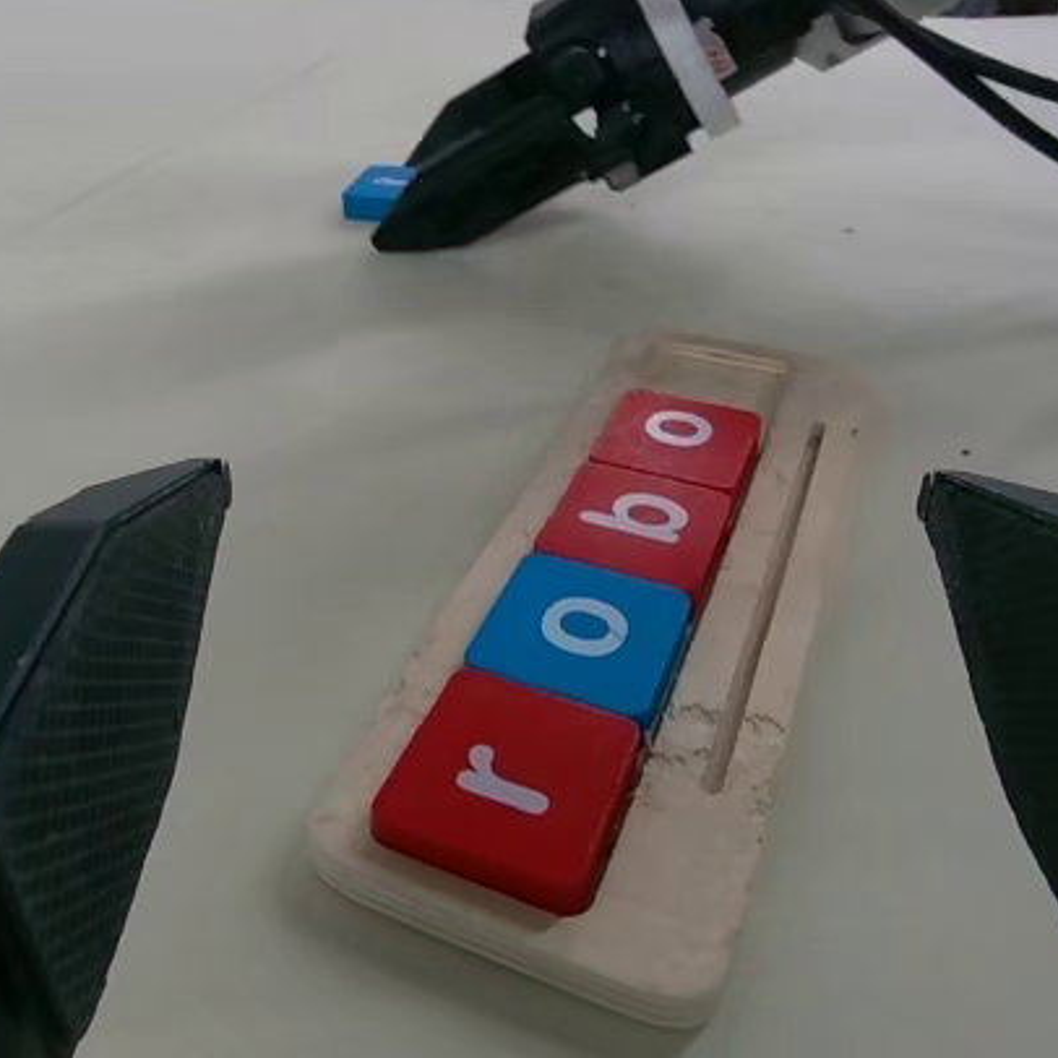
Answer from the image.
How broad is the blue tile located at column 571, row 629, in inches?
Around 1.3 inches
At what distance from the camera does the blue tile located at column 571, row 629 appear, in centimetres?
Around 17.7 centimetres
